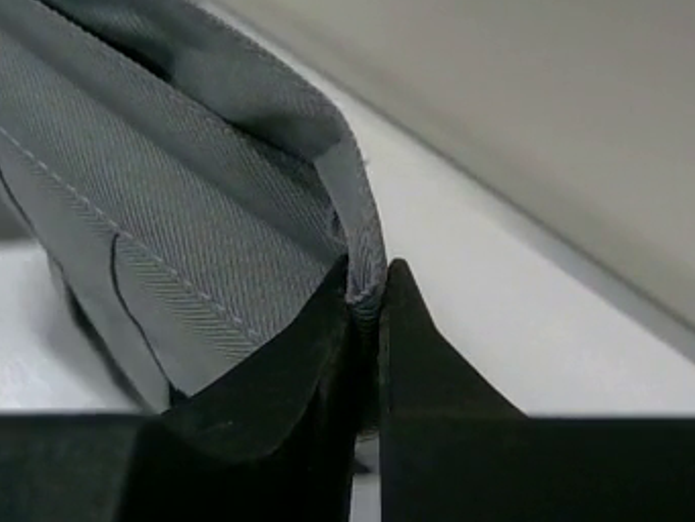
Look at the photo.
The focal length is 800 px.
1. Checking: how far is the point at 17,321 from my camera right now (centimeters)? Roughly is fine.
58
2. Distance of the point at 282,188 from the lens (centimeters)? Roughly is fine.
15
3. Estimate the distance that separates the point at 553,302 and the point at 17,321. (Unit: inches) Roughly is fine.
15
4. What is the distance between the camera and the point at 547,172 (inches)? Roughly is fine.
23
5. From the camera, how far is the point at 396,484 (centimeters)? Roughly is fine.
3
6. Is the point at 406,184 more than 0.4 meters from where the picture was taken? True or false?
true
